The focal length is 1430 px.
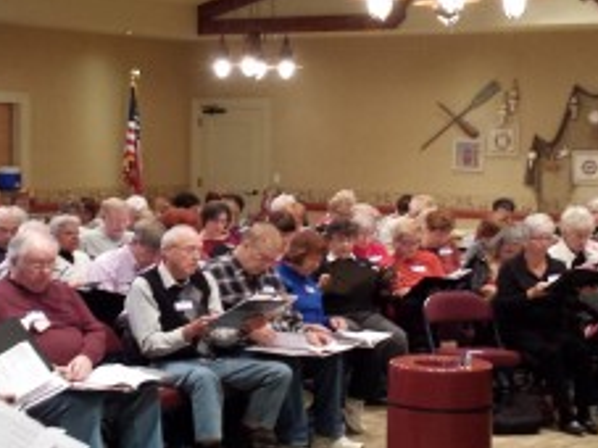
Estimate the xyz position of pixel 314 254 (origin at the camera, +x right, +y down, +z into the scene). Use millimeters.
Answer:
(82, 160, 7510)

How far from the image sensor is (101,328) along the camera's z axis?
6499 millimetres

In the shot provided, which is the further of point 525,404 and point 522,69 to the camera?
point 522,69

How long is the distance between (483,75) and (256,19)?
2.47 m

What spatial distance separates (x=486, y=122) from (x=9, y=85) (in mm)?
4914

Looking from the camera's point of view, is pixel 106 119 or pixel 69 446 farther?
pixel 106 119

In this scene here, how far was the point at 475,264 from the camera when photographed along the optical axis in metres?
9.09

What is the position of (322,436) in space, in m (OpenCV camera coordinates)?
(0.12, 1.09, 7.29)

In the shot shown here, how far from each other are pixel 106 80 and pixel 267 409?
9.34 m

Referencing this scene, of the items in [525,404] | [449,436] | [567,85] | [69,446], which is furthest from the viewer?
[567,85]

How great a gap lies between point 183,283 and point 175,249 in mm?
193

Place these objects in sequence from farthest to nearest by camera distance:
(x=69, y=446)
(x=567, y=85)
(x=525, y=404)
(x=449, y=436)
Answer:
(x=567, y=85), (x=525, y=404), (x=449, y=436), (x=69, y=446)

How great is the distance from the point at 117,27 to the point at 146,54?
1428mm

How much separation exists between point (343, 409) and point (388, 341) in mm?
722

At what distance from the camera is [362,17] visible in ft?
48.0

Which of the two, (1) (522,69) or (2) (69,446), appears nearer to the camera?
(2) (69,446)

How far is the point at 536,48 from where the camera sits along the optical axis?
14637 millimetres

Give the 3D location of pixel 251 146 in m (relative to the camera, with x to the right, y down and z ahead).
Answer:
(-0.55, -0.90, 16.55)

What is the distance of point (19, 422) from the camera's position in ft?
10.3

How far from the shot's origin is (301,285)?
24.9 ft

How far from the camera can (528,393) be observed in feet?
27.2

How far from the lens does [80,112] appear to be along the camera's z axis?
15127mm

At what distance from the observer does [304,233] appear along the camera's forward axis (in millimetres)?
7500
